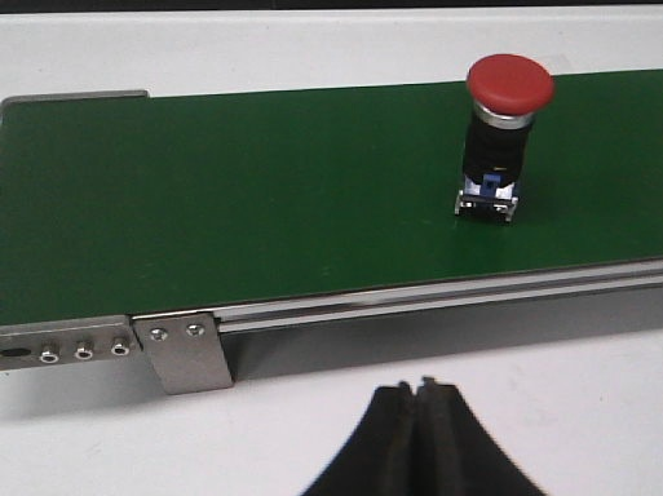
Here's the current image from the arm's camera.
What's the z-distance of the red button from the camera?
(A) 525 mm
(B) 275 mm
=> (B)
I'm curious how wide the red button is.
(A) 18 mm
(B) 78 mm
(C) 37 mm
(D) 162 mm
=> (C)
